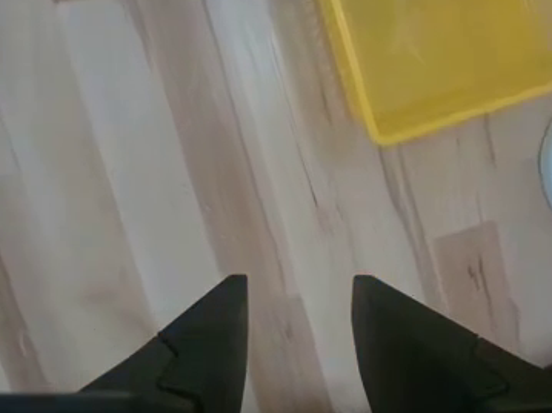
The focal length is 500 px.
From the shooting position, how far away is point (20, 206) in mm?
268

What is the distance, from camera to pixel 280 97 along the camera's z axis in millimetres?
289

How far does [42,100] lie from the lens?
0.869 feet

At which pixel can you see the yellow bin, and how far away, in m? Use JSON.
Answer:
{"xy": [483, 11], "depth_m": 0.307}

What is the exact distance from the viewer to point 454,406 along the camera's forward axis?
0.064m

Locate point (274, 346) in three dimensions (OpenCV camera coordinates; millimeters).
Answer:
(-1, 85, 303)

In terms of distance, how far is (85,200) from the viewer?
274 mm

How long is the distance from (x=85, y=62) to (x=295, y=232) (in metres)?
0.153

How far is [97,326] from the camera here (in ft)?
0.924

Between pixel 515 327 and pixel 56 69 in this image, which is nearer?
pixel 56 69

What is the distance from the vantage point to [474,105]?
0.851 ft

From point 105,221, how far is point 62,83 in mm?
79

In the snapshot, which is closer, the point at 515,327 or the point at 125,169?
the point at 125,169

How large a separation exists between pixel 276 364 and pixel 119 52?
20.3 cm

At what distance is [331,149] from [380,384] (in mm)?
220

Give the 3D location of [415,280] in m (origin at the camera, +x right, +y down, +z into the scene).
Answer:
(0.087, 0.046, 0.316)

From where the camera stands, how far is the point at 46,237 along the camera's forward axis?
27.2cm

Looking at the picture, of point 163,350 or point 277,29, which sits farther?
point 277,29
